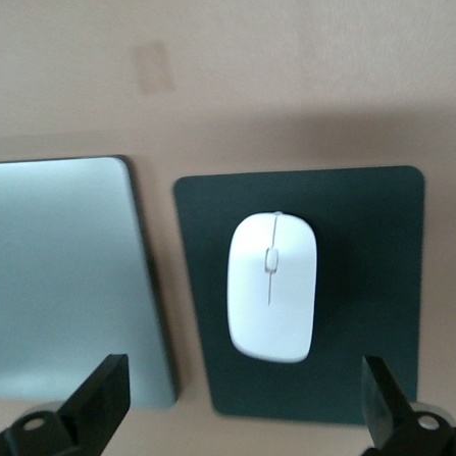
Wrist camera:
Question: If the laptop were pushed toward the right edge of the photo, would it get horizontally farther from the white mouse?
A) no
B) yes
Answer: A)

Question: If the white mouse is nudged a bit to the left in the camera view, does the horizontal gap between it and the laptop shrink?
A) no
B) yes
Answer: B)

